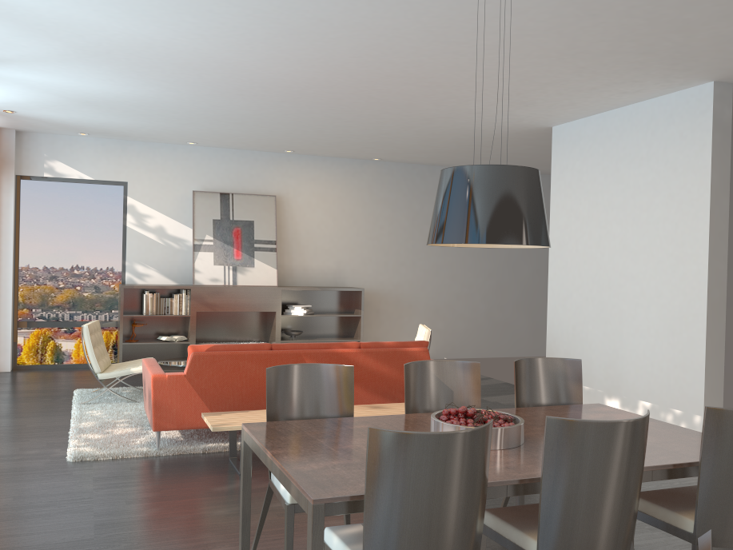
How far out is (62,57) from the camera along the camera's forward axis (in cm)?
581

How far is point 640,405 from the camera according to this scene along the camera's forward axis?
22.3ft

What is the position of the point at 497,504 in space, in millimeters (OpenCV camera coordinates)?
(834, 1458, 4530)

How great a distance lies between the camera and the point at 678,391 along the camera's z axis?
6383mm

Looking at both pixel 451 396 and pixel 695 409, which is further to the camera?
pixel 695 409

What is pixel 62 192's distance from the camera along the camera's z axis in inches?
376

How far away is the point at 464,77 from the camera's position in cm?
616

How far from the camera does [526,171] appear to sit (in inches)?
122

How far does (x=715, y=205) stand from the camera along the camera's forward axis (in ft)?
20.1

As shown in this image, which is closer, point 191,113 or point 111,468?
point 111,468

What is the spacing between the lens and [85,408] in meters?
6.90

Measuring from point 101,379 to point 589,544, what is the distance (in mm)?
5719

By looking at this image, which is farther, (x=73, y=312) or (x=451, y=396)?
(x=73, y=312)

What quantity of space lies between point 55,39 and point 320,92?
94.5 inches

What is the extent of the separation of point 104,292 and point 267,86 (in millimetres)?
4609

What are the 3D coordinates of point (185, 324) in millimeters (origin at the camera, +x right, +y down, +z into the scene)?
(-2558, 693, 9958)

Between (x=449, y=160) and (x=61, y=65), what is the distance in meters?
6.21

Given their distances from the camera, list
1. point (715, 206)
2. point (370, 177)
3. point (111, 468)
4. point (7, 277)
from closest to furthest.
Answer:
1. point (111, 468)
2. point (715, 206)
3. point (7, 277)
4. point (370, 177)

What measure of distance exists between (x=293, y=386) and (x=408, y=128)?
534 cm

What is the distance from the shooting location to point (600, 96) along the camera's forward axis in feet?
22.0

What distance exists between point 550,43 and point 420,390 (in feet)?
9.22

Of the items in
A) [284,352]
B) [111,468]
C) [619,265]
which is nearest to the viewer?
[111,468]

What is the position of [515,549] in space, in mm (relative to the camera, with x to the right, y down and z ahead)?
(581, 1074, 2785)
